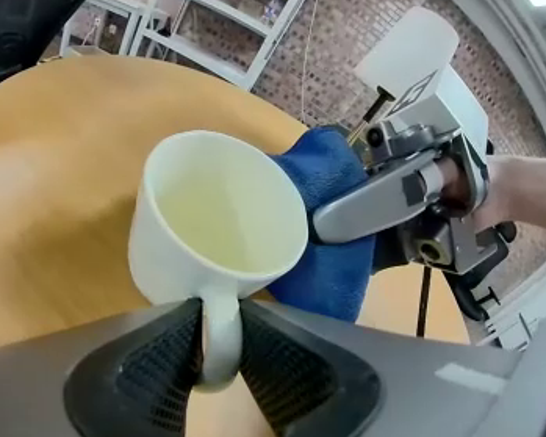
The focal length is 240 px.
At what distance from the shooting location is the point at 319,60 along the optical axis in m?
1.931

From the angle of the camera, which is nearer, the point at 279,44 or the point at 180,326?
the point at 180,326

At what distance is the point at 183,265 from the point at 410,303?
1.277 feet

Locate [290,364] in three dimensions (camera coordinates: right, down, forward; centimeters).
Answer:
(0.8, 5.2, 8.1)

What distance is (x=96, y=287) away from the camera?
0.119 meters

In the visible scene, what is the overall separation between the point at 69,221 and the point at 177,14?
8.344ft

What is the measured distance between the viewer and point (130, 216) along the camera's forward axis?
0.546ft

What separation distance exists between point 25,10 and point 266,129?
24.13 inches

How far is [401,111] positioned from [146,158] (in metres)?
0.248

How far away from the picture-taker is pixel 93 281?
11.9 cm

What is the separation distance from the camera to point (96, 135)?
192 millimetres

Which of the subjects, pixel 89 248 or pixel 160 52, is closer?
pixel 89 248

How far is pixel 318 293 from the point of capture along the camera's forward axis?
0.144m

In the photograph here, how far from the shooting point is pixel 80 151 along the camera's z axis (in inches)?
6.62

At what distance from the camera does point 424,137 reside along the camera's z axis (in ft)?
0.547

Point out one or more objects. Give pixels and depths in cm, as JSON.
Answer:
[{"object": "mug", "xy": [221, 216], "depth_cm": 14.6}]

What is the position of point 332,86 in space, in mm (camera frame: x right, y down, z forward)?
(609, -1219, 2071)

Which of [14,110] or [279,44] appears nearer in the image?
[14,110]
